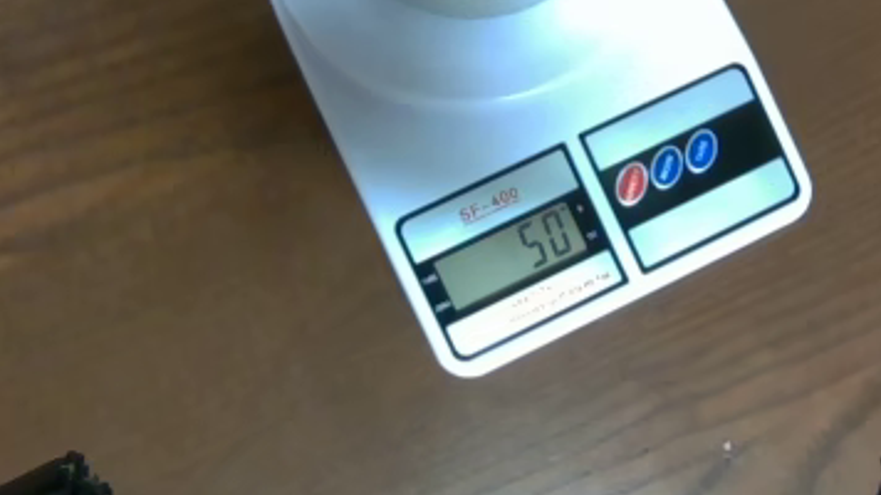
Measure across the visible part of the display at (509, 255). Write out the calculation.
Real span ≈ 5.1 cm
Edges: (443, 285), (574, 228)
Apparent span = √((574 − 443)² + (285 − 228)²) = 143 px
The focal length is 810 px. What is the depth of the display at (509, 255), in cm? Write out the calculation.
Distance = focal length × real span / apparent span = 810 × 5.1 / 143 = 28.9 cm
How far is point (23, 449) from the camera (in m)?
0.284
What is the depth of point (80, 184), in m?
0.299
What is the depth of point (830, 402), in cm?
30.0
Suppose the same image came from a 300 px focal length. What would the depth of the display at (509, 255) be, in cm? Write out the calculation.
Distance = focal length × real span / apparent span = 300 × 5.1 / 143 = 10.7 cm
